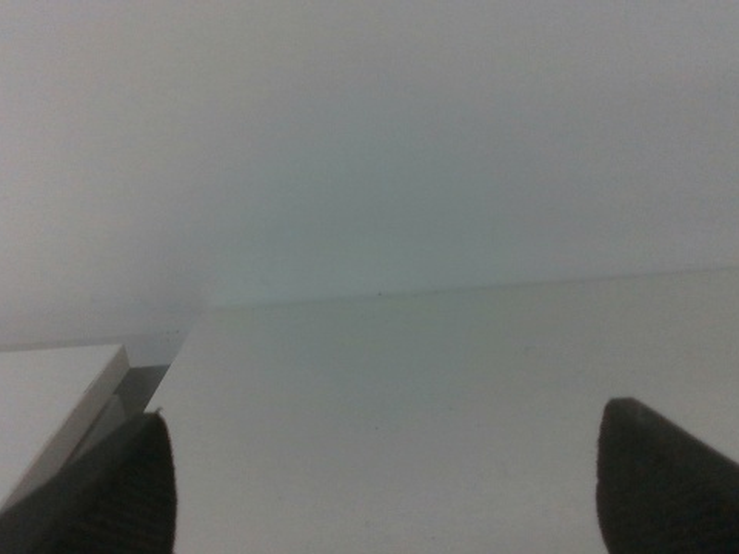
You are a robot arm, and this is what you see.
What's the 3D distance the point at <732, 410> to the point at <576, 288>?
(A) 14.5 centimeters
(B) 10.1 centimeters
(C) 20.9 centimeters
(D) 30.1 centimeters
(C) 20.9 centimeters

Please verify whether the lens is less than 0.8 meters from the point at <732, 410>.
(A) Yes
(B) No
(A) Yes

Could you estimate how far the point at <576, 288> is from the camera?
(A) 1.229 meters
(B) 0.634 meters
(B) 0.634 meters

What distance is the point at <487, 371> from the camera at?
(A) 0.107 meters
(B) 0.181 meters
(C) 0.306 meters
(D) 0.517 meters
(D) 0.517 meters

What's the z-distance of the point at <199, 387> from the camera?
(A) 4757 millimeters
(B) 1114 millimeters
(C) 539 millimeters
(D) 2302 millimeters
(C) 539 millimeters

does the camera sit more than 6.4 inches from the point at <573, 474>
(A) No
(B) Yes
(B) Yes

